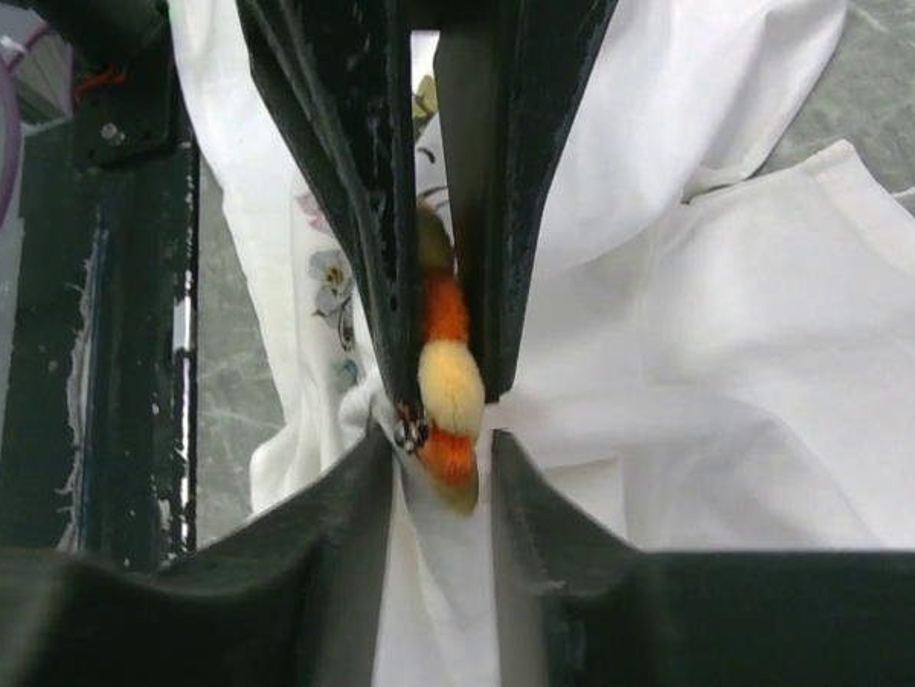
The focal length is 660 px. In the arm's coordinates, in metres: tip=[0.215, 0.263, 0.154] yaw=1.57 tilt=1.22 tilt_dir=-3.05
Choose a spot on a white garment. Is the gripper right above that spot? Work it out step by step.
White garment: at (831, 403)
Going straight down, the gripper lands at: (538, 518)
Gap right in the picture ≈ 0.120 m
Gap up in the picture ≈ 0.041 m
Picture right, in the arm's axes = (cos(yaw), sin(yaw)) = (cos(1.57), sin(1.57)) = (0.001, 1.000)
Picture up, in the arm's axes = (-sin(yaw), cos(yaw)) = (-1.000, 0.001)
Move = gap right × picture right + gap up × picture up = 0.120 × (0.001, 1.000) + 0.041 × (-1.000, 0.001) = (-0.041, 0.120) m
New position = tip + move = (0.215, 0.263) + (-0.041, 0.120) = (0.174, 0.383) m
Length of the move = √((-0.041)² + 0.120²) = 0.127 m
Lined up (within 0.02 m)? 0.127 ≥ 0.02, so no
